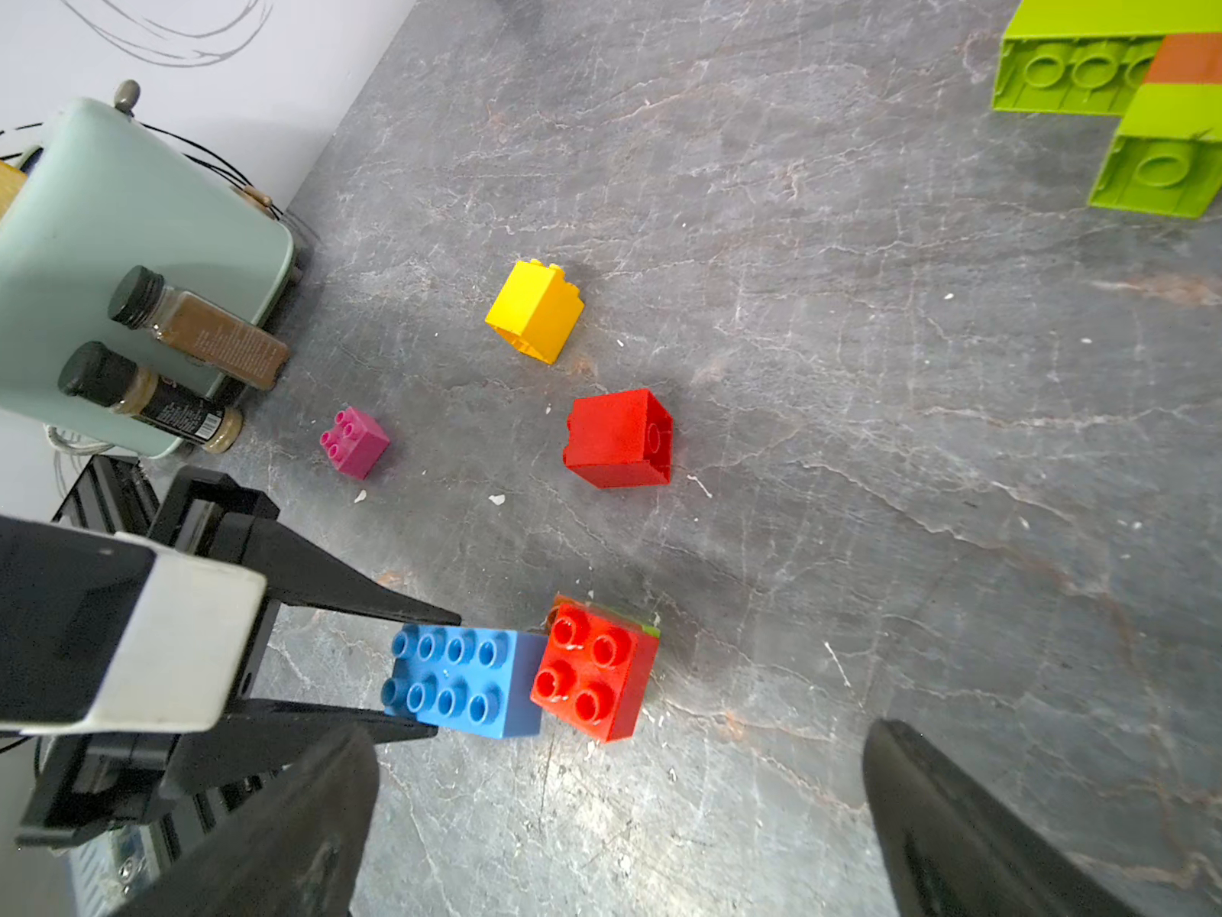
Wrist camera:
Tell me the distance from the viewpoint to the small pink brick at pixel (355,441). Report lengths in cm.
about 33.0cm
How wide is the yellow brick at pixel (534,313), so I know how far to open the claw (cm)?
about 4.3cm
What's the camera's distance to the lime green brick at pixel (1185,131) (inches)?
about 6.3in
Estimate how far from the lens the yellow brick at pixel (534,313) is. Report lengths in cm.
about 27.5cm
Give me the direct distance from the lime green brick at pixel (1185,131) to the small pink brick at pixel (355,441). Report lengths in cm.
about 39.5cm
